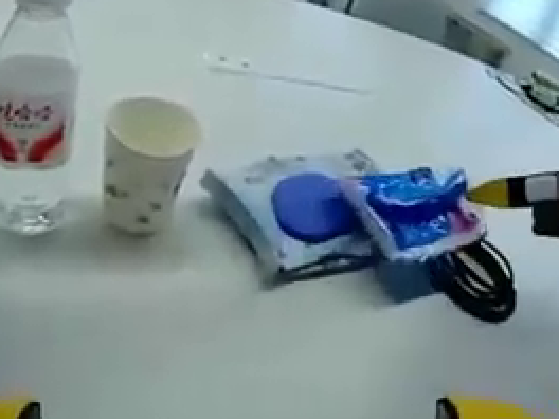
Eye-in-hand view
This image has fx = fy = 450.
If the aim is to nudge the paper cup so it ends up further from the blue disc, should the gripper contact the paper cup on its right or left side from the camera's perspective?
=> right
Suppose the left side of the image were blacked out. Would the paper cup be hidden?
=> yes
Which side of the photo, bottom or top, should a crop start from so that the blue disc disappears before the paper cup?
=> bottom
